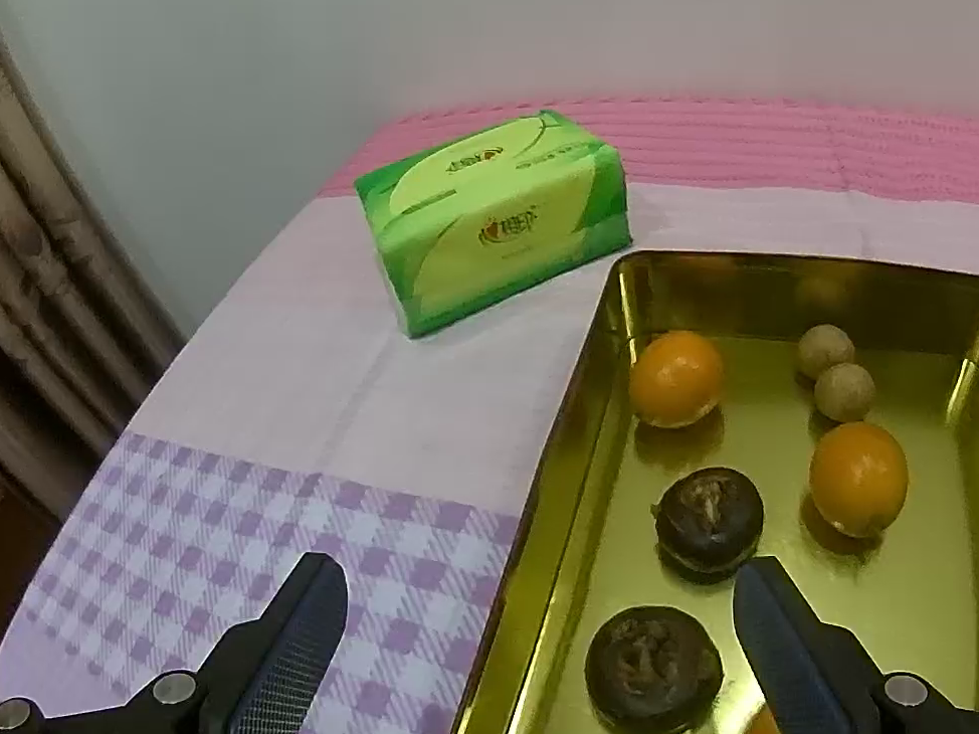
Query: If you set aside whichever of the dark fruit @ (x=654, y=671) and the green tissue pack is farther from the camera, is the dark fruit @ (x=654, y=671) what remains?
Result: yes
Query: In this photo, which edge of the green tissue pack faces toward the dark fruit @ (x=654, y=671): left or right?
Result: right
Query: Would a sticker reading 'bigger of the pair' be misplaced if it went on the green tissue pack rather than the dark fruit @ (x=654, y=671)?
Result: no
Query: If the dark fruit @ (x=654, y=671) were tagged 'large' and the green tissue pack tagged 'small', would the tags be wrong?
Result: yes
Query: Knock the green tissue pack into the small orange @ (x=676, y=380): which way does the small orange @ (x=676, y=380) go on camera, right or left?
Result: right
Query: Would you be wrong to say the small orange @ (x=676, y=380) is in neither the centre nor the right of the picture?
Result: yes
